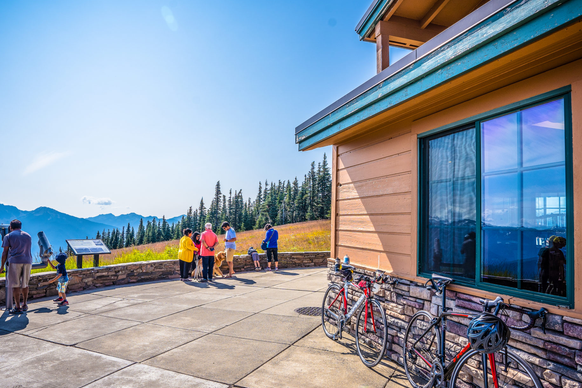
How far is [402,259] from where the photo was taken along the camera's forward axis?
15.7 feet

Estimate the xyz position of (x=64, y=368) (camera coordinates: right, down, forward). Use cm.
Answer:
(-275, 212, 407)

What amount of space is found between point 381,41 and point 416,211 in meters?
3.15

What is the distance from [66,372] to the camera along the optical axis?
156 inches

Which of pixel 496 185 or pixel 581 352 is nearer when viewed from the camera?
pixel 581 352

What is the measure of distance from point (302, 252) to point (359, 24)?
388 inches

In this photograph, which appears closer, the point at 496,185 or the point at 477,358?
the point at 477,358

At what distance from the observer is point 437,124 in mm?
4416

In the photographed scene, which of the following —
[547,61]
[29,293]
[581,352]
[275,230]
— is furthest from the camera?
[275,230]

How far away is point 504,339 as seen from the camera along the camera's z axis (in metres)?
2.74

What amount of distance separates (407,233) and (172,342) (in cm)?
368

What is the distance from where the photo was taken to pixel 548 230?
3.19 metres

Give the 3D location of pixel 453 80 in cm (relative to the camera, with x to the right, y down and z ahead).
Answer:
(152, -106, 348)

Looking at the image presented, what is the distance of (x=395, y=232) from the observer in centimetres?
497

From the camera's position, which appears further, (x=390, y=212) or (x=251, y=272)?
(x=251, y=272)

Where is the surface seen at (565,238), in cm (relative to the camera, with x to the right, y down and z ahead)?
(223, 37, 303)

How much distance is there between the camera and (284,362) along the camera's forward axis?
4389 millimetres

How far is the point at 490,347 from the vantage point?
9.17 ft

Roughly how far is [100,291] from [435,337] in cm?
851

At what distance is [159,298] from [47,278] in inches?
113

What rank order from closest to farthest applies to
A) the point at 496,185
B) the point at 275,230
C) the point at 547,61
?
the point at 547,61
the point at 496,185
the point at 275,230

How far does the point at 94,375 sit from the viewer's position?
390 cm

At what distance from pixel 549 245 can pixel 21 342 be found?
6.71m
